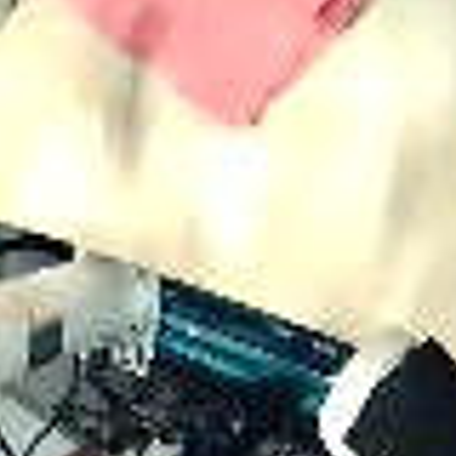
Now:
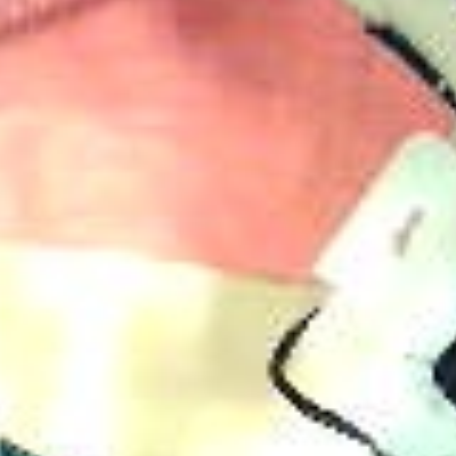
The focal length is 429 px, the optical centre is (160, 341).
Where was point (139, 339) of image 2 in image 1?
[331, 131]
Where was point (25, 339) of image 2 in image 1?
[209, 157]
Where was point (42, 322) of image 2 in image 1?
[229, 134]
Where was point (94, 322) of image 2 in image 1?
[283, 123]
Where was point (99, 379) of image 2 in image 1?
[287, 183]
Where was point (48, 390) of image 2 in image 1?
[229, 208]
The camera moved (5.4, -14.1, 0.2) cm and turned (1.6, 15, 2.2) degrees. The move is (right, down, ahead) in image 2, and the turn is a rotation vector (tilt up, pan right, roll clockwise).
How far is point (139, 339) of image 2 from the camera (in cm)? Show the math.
Match in image 1: (331, 131)
Lens distortion: too large to triangulate
Depth by eye ≈ 29.5 cm
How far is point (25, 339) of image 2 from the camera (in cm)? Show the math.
Match in image 1: (209, 157)
Lens distortion: too large to triangulate
Depth by eye ≈ 33.8 cm
